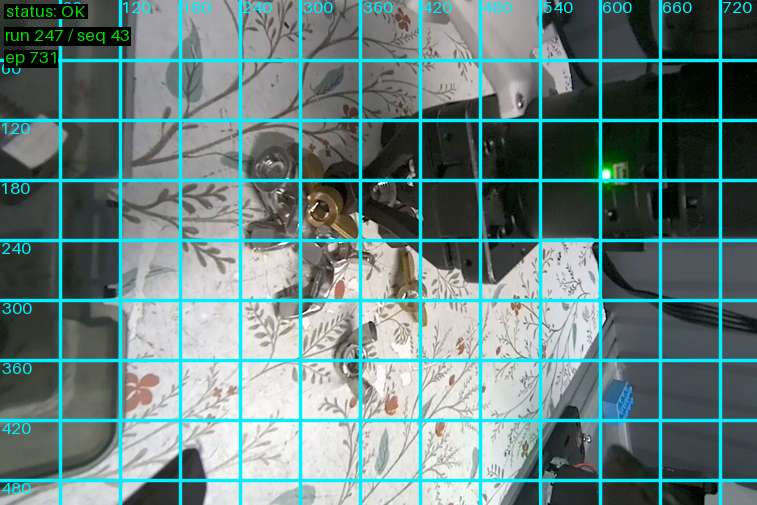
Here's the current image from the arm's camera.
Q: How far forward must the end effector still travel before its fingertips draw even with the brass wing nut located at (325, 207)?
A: 0.132 m.
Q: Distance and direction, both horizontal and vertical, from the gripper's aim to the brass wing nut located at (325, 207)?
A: 0.037 m to the left, then 0.010 m up.
